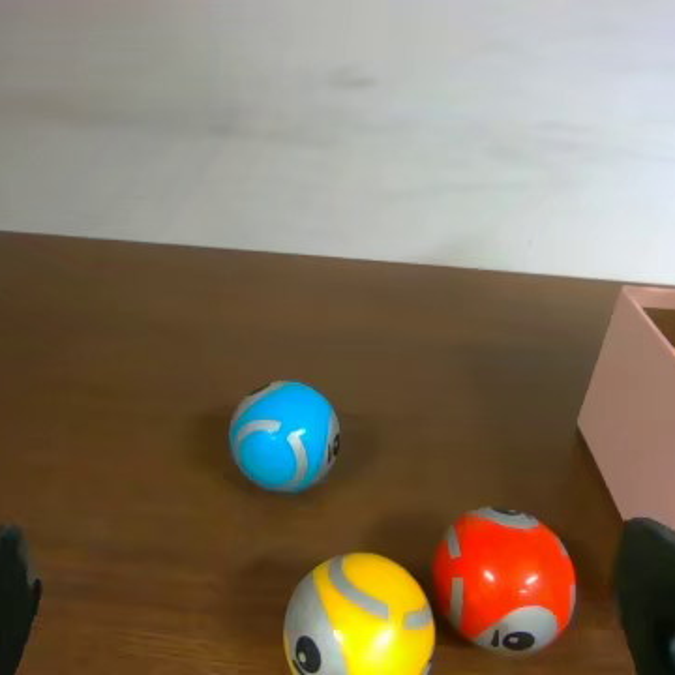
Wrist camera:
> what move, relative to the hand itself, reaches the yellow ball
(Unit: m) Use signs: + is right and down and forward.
0.011, 0.118, 0.079
